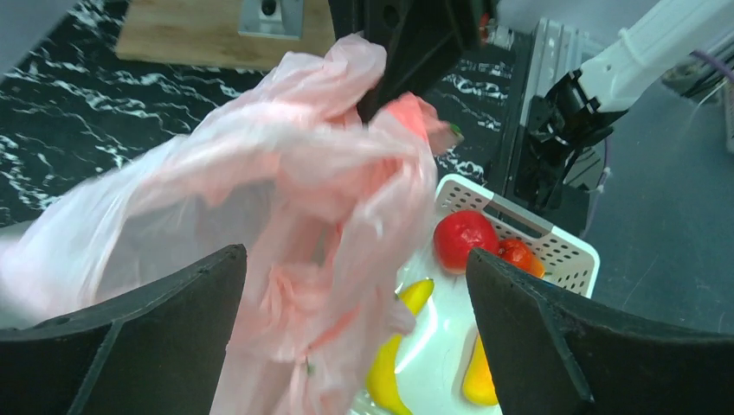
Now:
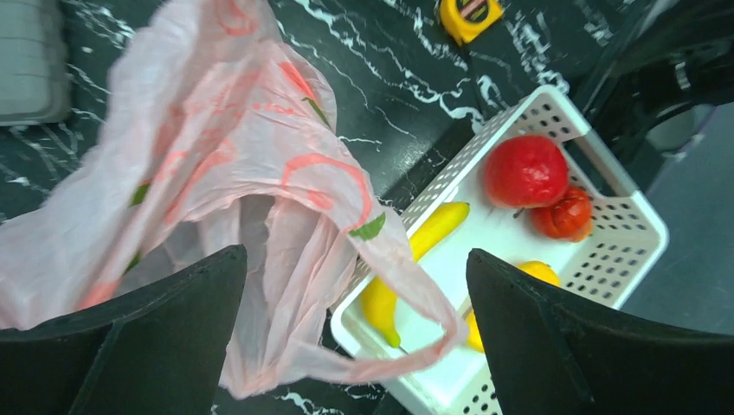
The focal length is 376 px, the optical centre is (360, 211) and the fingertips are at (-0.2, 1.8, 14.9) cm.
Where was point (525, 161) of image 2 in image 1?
[456, 231]
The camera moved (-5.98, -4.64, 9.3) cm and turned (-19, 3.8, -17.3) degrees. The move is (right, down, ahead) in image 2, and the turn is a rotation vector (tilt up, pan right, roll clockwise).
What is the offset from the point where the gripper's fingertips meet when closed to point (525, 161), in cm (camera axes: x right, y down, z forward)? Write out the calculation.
Same point in image 1: (456, 231)
Lens distortion: small
Without the rotation = (456, 231) rotated by (19, -3.8, 17.3) degrees = (441, 131)
Disparity in x = 441 - 525 = -84 px
Pixels from centre = 441 - 360 = 81 px
Depth = (focal length × move right - pixels from centre × move ahead) / disparity = (376 × (-5.98) - 81 × 9.3) / (-84) = (-2248.48 - 753.3) / (-84) = -3001.78 / (-84) = 35.7 cm
Right of the camera ≈ 15.9 cm
Down from the camera ≈ -4.8 cm
From the fingertips = (right, down, depth) - fingertips = (15.9, -4.8, 35.7) - (-0.2, 1.8, 14.9) = (16.1, -6.6, 20.8) cm
Would the fingertips close on that exact spot? no
